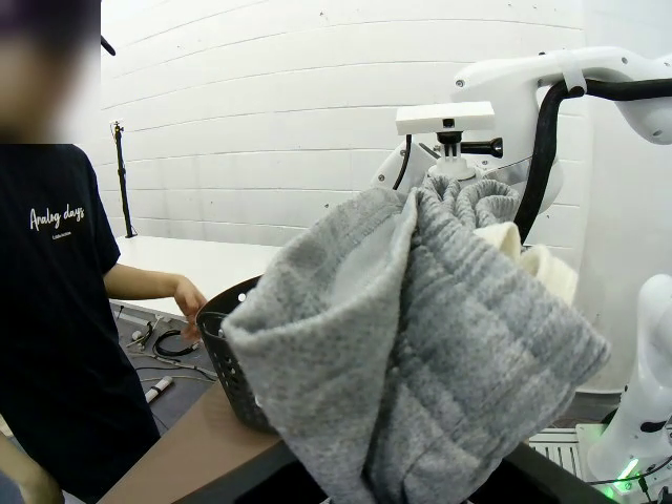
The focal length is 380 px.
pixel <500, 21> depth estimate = 4.2 feet
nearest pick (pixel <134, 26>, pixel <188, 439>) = pixel <188, 439>
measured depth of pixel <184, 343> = 7.2 feet
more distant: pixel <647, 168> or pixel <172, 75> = pixel <172, 75>
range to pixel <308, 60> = 5.2 feet
